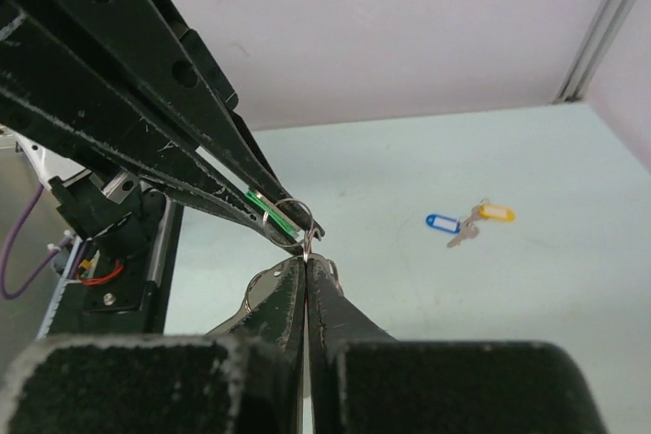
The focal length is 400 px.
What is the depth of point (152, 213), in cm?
57.0
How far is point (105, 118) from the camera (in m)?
0.123
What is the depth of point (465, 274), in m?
0.491
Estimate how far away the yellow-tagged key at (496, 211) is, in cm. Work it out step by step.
Actual size ≈ 4.8 cm
Edge pixels: (479, 209), (514, 215)
Size in pixels = √((514 - 479)² + (215 - 209)²) = 36 px
Distance from the camera = focal length · actual size / size in pixels = 400 · 4.8 / 36 = 53.3 cm
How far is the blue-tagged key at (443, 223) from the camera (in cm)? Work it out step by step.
Actual size ≈ 4.6 cm
Edge pixels: (426, 218), (459, 228)
Size in pixels = √((459 - 426)² + (228 - 218)²) = 34 px
Distance from the camera = focal length · actual size / size in pixels = 400 · 4.6 / 34 = 54.1 cm
